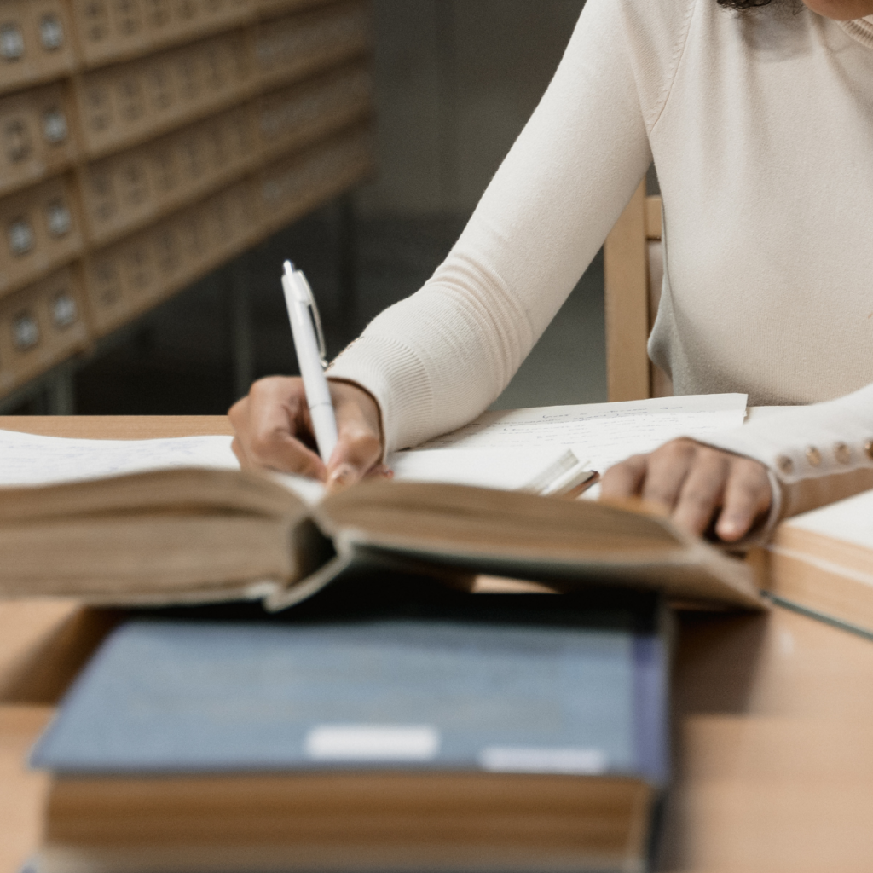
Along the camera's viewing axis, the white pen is 90.4 cm out.
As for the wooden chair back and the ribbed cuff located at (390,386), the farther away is the wooden chair back.
